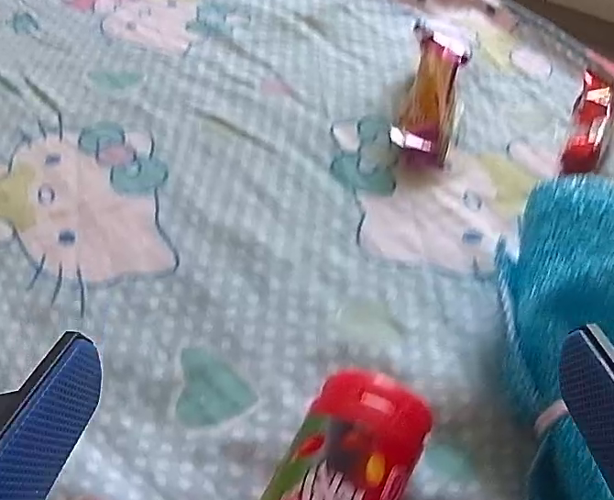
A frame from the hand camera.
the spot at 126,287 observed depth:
0.197 meters
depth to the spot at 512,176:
0.250 meters
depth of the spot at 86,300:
0.192 meters
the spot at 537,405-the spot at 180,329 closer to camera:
The spot at 537,405
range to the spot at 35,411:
0.086 meters
